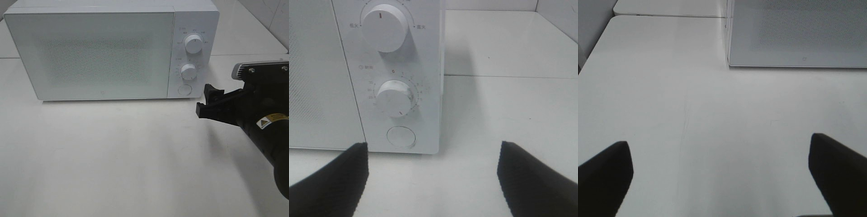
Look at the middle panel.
Q1. How wide is the round door button at (x=401, y=137) where the fingers would close on it in millimetres?
A1. 29 millimeters

Q2. What is the distance between the camera and the timer knob at (x=395, y=99) in millimetres?
A2. 231 millimeters

Q3. In the real world, how wide is the timer knob at (x=395, y=99) in millimetres?
A3. 33 millimeters

